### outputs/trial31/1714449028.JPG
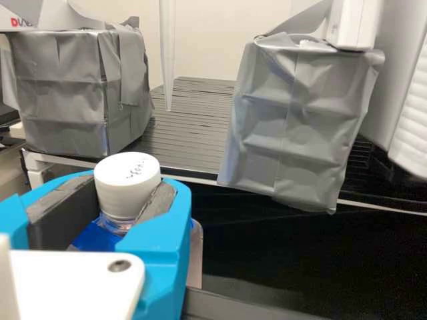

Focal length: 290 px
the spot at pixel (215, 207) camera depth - 49.9 cm.
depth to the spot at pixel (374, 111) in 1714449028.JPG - 23.1 cm.
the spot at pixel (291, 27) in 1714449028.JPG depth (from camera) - 23.7 cm.
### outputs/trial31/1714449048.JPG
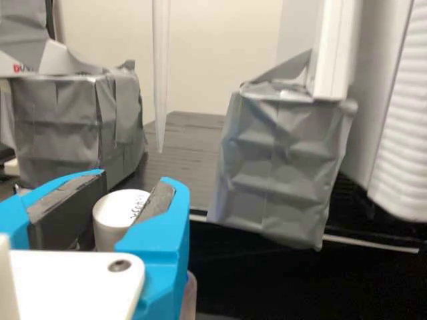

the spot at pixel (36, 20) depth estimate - 27.1 cm.
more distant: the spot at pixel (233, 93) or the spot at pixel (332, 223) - The spot at pixel (332, 223).
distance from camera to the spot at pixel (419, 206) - 18.6 cm.
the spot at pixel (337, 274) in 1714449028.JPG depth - 39.1 cm.
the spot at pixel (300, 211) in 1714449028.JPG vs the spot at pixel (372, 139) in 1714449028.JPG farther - The spot at pixel (300, 211) in 1714449028.JPG.
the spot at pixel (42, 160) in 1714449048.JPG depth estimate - 28.3 cm.
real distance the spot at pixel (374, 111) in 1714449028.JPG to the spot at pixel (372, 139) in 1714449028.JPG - 2.2 cm.
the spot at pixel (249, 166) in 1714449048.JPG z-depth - 22.2 cm.
